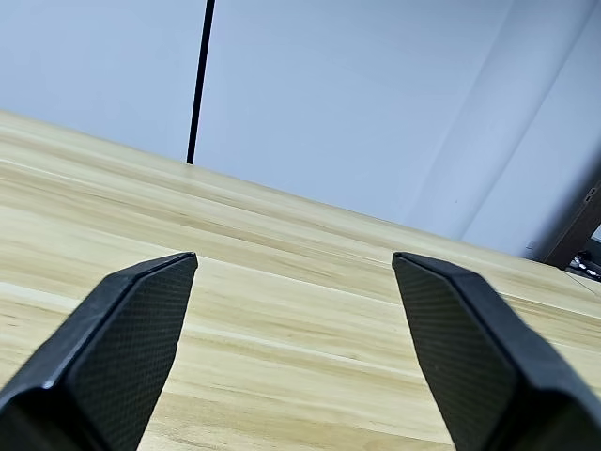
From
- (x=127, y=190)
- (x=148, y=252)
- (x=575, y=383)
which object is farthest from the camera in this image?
(x=127, y=190)

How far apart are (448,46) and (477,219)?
1.771 feet

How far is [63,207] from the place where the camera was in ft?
1.270

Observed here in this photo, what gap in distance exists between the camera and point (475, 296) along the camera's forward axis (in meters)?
0.064

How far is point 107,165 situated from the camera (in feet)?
1.808

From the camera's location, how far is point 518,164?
2.983ft

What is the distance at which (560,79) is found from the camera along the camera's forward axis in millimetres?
829

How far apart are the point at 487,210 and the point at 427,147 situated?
313mm

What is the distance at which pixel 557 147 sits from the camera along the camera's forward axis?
2.914ft

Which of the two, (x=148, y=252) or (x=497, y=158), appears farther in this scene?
(x=497, y=158)

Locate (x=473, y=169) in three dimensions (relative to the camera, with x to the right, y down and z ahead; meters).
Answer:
(0.554, -0.232, 0.914)

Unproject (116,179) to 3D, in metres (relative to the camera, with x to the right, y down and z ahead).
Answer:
(-0.322, -0.109, 0.502)

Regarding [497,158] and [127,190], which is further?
[497,158]

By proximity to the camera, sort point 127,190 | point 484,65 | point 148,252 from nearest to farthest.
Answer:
1. point 148,252
2. point 127,190
3. point 484,65

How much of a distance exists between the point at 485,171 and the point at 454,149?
0.435ft

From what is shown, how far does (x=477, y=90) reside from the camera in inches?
33.10

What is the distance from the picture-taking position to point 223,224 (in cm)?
47.0

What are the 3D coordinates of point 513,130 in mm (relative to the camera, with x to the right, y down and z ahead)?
(652, -343, 873)

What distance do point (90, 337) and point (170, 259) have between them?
0.033m

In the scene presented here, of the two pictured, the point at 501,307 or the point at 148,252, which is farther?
the point at 148,252

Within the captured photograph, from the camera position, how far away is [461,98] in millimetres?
847

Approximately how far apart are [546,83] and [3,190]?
4.197ft

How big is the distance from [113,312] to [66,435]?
0.023 meters
